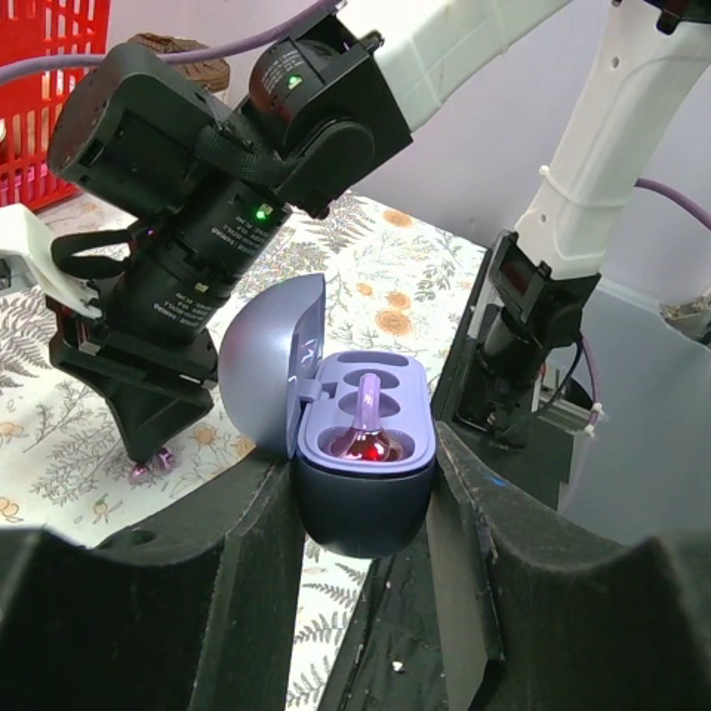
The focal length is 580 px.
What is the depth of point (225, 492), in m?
0.094
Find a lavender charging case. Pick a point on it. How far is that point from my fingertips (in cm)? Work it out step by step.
Where the fingertips would meet: at (366, 431), depth ~ 14.9 cm
Lavender charging case: at (289, 399), depth ~ 10.6 cm
Forward = object depth - fingertip depth = 10.6 - 14.9 = -4.3 cm
Right of the fingertips ~ -1.4 cm
Down from the fingertips ~ -1.1 cm
Total distance = sqrt(forward**2 + right**2 + down**2) = sqrt((-4.3)**2 + (-1.4)**2 + (-1.1)**2) = 4.7 cm
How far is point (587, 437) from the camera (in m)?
0.555
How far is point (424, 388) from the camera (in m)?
0.134
